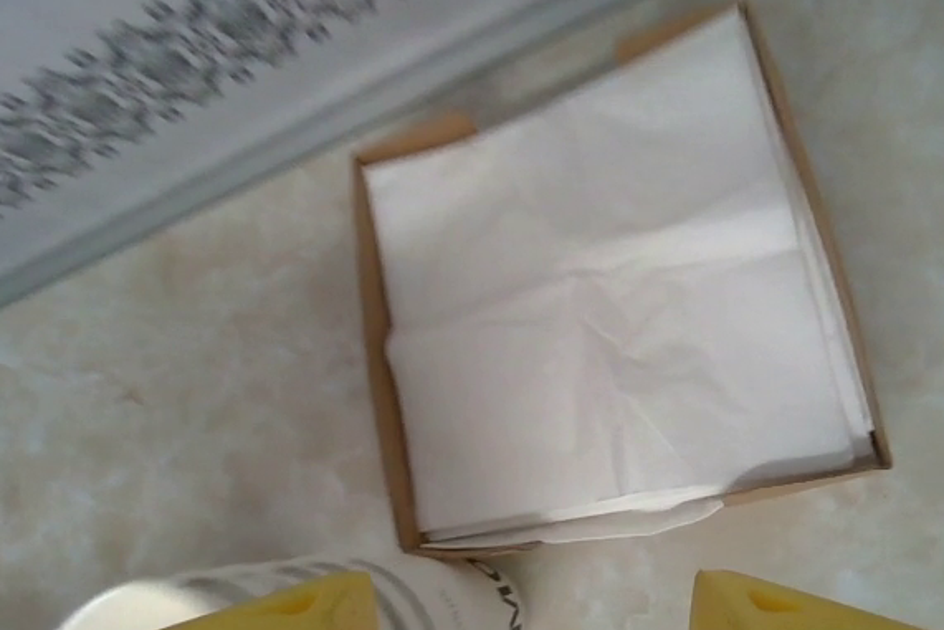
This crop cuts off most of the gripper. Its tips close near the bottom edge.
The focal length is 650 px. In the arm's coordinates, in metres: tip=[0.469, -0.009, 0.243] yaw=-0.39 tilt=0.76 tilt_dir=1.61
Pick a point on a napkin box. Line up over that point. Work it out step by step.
Napkin box: pixel (450, 128)
Going straight down, the gripper lands at: (712, 537)
Gap right in the image: about -0.112 m
Gap up in the image: about 0.205 m
Image right, in the arm's axes = (cos(yaw), sin(yaw)) = (cos(-0.39), sin(-0.39)) = (0.925, -0.380)
Image up, in the arm's axes = (-sin(yaw), cos(yaw)) = (0.380, 0.925)
Move = gap right * image right + gap up * image up = -0.112 * (0.925, -0.380) + 0.205 * (0.380, 0.925) = (-0.026, 0.232) m
Target = tip + move = (0.469, -0.009) + (-0.026, 0.232) = (0.443, 0.223) m
Distance to move = sqrt((-0.026)^2 + 0.232^2) = 0.233 m
Lined up already (within 0.02 m)? 0.233 >= 0.02, so no
